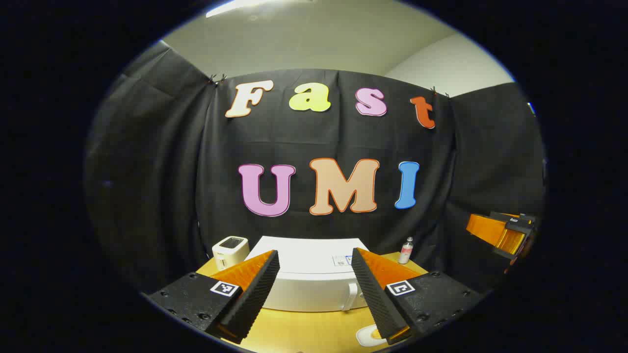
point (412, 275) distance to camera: 0.073 m
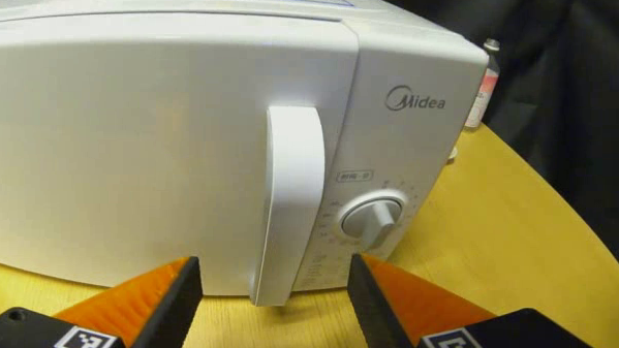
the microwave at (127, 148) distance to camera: 0.133 m
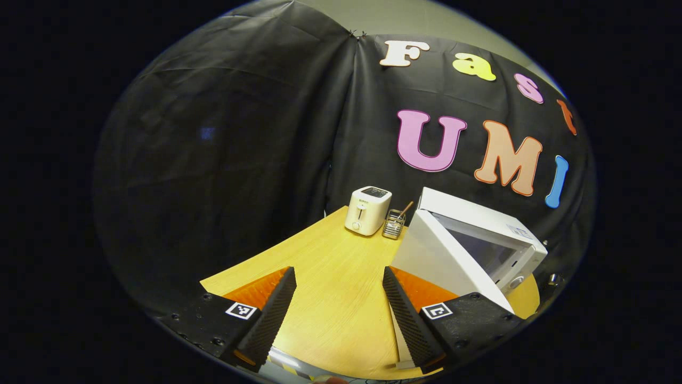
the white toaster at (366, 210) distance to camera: 0.591 m
